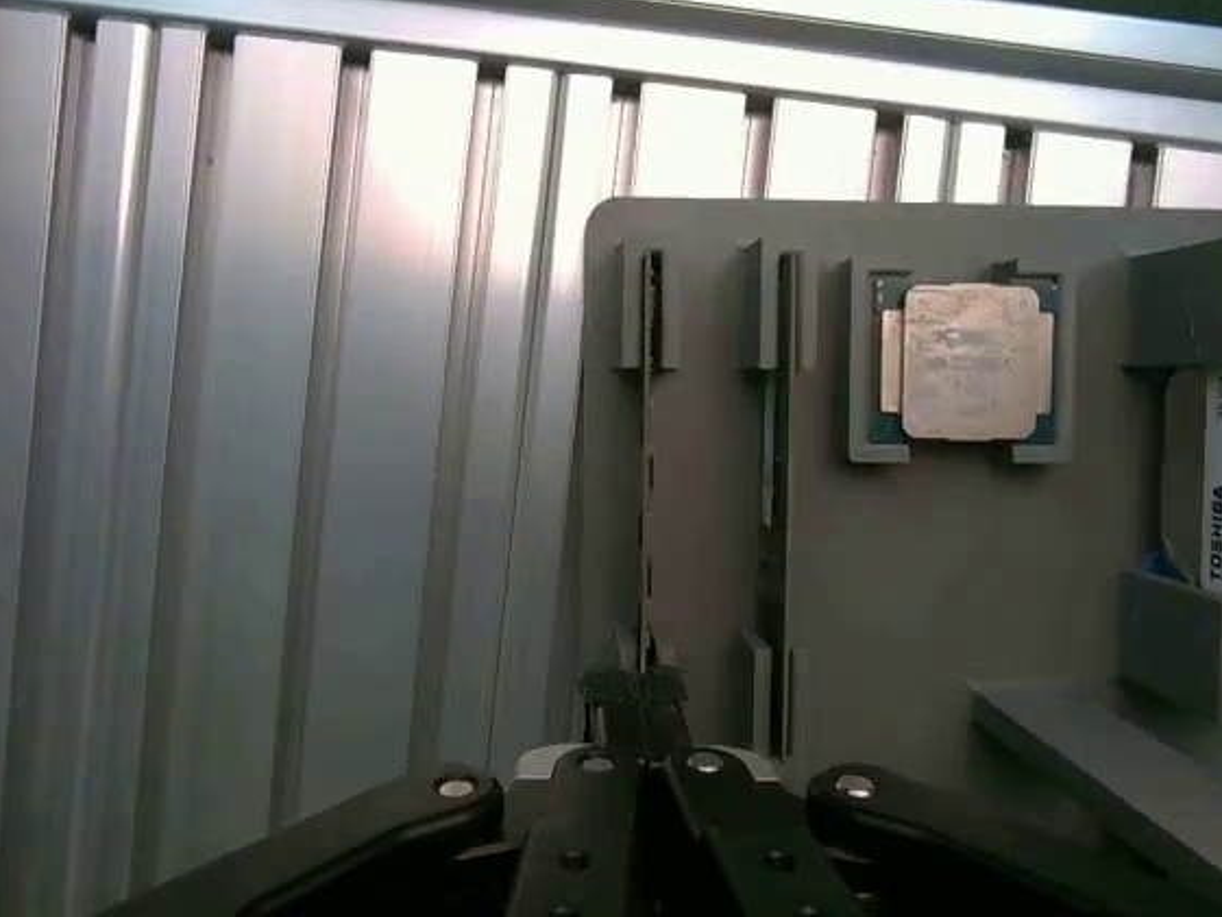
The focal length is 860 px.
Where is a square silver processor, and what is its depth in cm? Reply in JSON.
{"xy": [979, 340], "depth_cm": 23.9}
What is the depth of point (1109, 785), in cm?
19.7
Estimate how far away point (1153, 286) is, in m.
0.24
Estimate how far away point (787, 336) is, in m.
0.22
